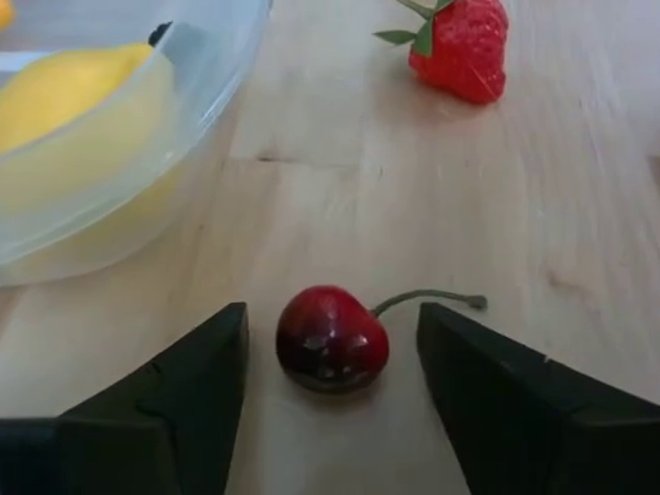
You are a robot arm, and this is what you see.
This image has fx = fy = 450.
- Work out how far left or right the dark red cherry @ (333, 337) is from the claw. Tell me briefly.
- 4 mm left.
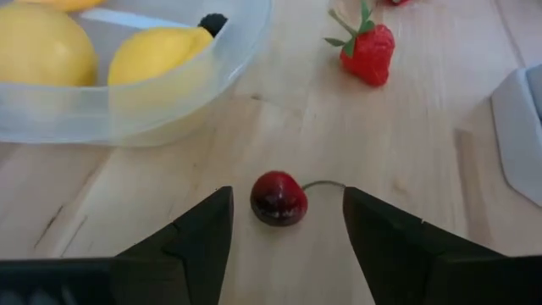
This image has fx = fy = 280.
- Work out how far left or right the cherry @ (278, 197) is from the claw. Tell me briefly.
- 7 mm left.
